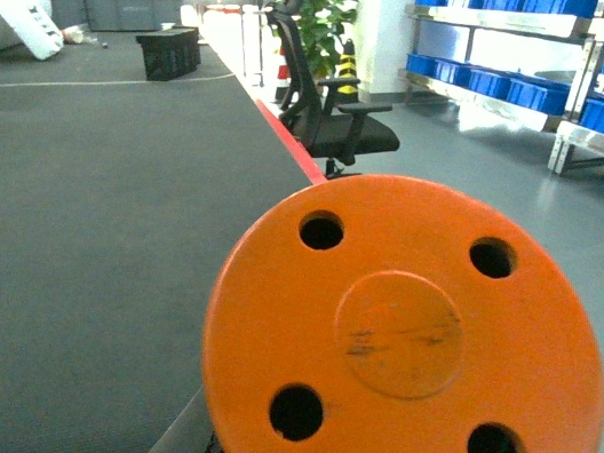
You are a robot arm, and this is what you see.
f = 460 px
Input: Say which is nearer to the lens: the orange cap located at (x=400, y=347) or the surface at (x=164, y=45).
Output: It looks like the orange cap located at (x=400, y=347) is nearer.
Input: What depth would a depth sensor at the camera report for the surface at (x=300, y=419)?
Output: I'd estimate 78 millimetres.
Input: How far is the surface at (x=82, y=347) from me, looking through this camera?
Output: That's 406 millimetres.
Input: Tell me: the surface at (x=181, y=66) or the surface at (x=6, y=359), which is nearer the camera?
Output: The surface at (x=6, y=359), I think.
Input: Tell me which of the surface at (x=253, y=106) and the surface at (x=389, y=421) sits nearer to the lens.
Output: That would be the surface at (x=389, y=421).
